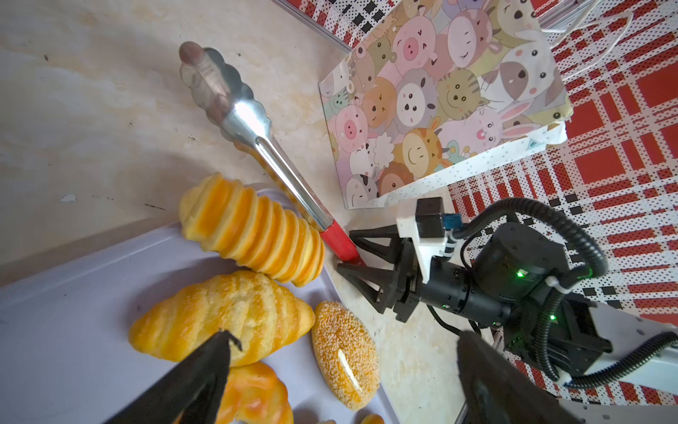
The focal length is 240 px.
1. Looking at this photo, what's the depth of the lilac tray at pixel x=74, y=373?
14.3 cm
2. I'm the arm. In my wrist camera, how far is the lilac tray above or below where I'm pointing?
5.9 cm down
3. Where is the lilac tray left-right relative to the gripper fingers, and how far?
16.1 cm to the left
